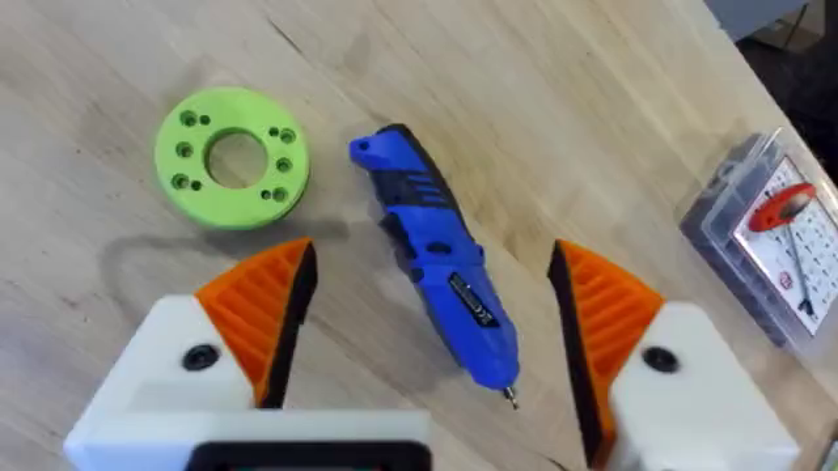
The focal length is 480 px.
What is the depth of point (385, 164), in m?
0.314
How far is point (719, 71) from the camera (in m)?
0.461
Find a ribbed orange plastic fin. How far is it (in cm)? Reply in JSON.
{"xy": [609, 305], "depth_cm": 16.7}
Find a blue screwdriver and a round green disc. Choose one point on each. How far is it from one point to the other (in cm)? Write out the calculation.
Blue screwdriver: at (423, 223), depth ~ 31.2 cm
Round green disc: at (225, 110), depth ~ 29.3 cm
Offset in the image plane ~ 13.9 cm
Depth offset = 31.2 - 29.3 = 1.9 cm
Distance = sqrt(offset in the image plane**2 + depth offset**2) = sqrt(13.9**2 + 1.9**2) = 14.0 cm
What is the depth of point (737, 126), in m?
0.469
